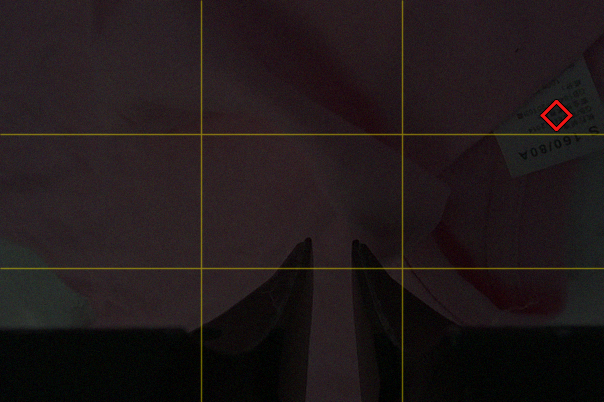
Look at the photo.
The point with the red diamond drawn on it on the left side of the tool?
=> no
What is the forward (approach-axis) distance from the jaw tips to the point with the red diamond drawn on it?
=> 22 millimeters
